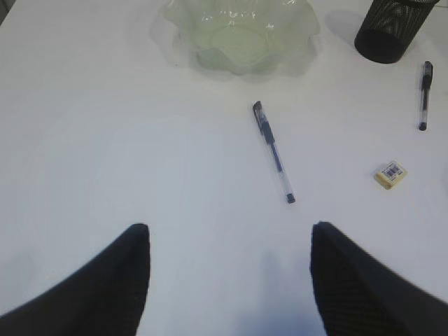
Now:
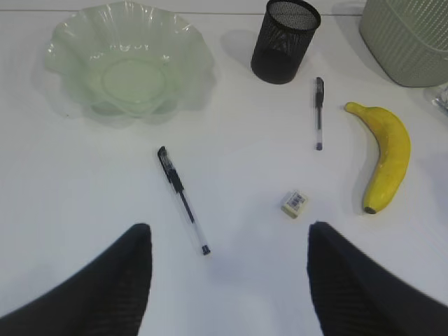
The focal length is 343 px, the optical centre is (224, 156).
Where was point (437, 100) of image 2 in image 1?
out of view
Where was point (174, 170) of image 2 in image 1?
[267, 123]
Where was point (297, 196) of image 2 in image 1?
[393, 167]
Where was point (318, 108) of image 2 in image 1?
[425, 90]
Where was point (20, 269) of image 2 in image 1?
[122, 180]
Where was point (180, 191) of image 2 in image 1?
[271, 143]
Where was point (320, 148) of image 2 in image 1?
[423, 128]
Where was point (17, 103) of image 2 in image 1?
[135, 50]
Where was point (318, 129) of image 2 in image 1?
[423, 110]
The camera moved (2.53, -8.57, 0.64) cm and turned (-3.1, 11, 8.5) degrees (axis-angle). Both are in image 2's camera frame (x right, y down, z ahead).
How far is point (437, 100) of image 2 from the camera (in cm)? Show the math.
Match in image 1: out of view, so can't triangulate
Depth by eye: about 61.6 cm
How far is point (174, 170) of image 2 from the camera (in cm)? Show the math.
Match in image 1: (267, 123)
Lens distortion: small
Corrected for the turn = (267, 123) rotated by (3.1, -11, -8.5) degrees = (194, 103)
Disparity in y = 103 - 170 = -67 px
Pixels from centre = 103 - 156 = -53 px
Depth = (focal length * move down - pixels from centre * move ahead) / disparity = (343 * (-8.57) - (-53) * 0.64) / (-67) = (-2939.51 - (-33.92)) / (-67) = -2905.59 / (-67) = 43.4 cm
